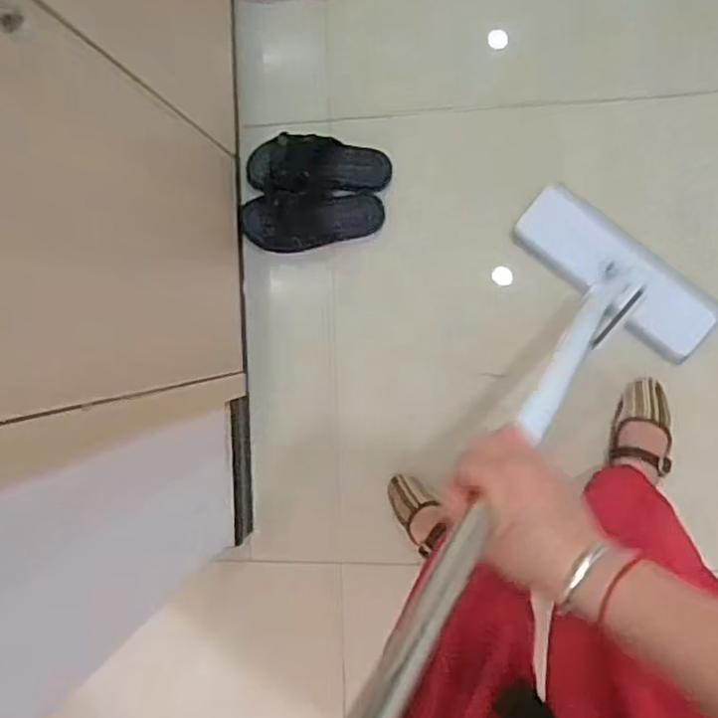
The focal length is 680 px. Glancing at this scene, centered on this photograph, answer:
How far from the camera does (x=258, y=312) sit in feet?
3.994

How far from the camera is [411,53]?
1.246 meters

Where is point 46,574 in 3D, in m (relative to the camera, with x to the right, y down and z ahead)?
(-0.293, 0.202, 0.634)

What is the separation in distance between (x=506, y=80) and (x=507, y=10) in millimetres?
118

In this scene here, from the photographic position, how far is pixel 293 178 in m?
1.160

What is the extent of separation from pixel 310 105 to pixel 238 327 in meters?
0.424

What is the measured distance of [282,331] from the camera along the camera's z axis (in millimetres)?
1221

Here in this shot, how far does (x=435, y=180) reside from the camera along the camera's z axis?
1.151m

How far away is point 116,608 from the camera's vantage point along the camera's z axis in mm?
735

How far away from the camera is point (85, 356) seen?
714 millimetres

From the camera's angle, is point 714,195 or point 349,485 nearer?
point 714,195

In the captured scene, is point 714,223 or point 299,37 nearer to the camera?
point 714,223

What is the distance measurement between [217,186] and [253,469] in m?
0.523

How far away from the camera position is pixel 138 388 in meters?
0.789

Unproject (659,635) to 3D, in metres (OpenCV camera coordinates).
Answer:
(0.159, 0.146, 0.357)

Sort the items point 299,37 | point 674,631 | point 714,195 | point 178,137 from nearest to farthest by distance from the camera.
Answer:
1. point 674,631
2. point 178,137
3. point 714,195
4. point 299,37

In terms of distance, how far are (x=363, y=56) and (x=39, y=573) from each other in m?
0.998

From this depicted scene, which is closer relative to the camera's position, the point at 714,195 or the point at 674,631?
the point at 674,631

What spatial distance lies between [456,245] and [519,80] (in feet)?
1.239

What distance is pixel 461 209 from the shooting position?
1159mm

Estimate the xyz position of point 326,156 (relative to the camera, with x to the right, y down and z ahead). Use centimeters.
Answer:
(-5.5, -34.4, 115.1)

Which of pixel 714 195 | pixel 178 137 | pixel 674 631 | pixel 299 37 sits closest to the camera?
pixel 674 631

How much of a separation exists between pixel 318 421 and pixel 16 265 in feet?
2.247
